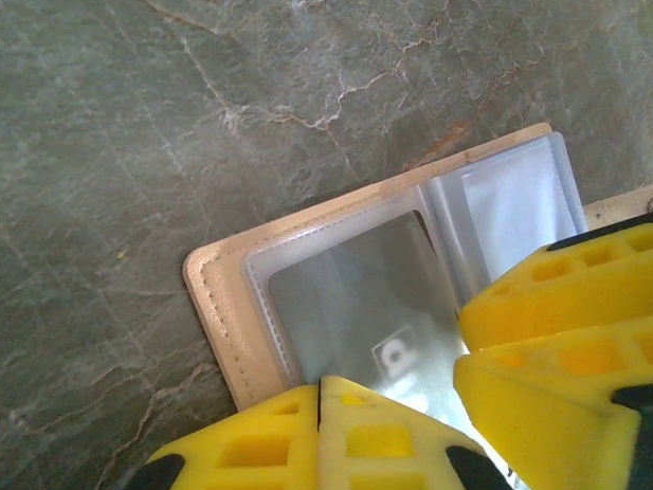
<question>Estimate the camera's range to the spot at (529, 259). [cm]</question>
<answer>12.4 centimeters</answer>
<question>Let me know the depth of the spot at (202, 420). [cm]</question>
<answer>8.6 centimeters</answer>
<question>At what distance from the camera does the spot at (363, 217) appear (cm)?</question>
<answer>11.3 centimeters</answer>
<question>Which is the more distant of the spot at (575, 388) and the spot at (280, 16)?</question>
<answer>the spot at (280, 16)</answer>
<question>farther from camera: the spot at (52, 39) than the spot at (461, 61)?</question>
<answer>nope</answer>
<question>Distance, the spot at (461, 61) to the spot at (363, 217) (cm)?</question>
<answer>7.9 centimeters</answer>
